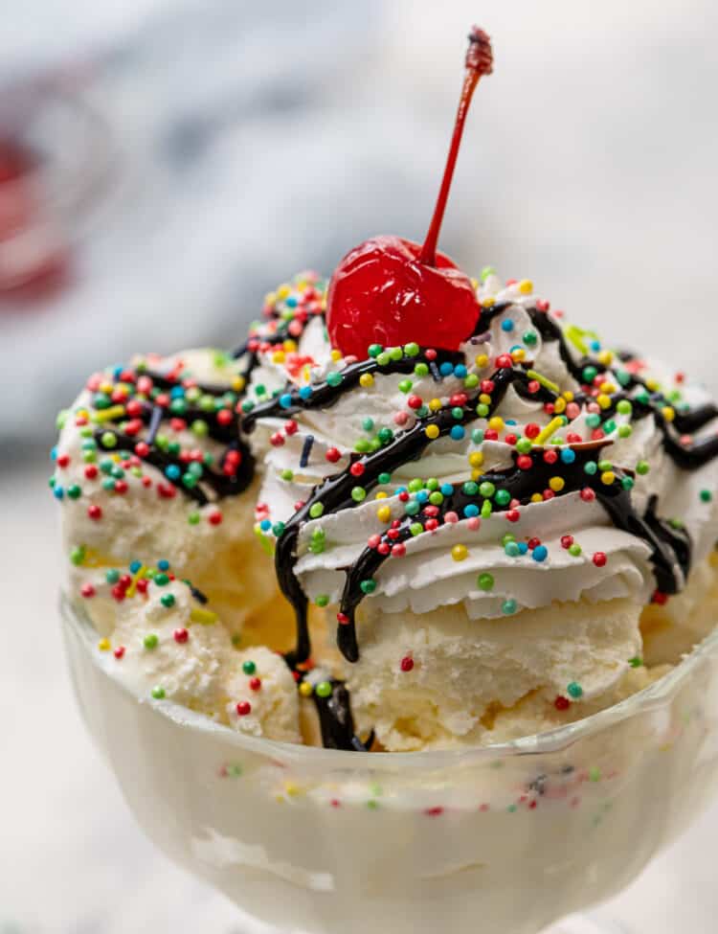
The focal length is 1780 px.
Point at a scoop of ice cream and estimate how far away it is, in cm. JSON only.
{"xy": [484, 667], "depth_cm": 25.7}
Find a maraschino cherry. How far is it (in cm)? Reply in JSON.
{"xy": [407, 268], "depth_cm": 26.5}
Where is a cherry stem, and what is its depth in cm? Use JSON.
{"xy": [467, 91], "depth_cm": 27.0}
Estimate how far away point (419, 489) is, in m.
0.256
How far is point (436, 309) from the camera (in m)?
0.264
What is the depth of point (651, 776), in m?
0.266
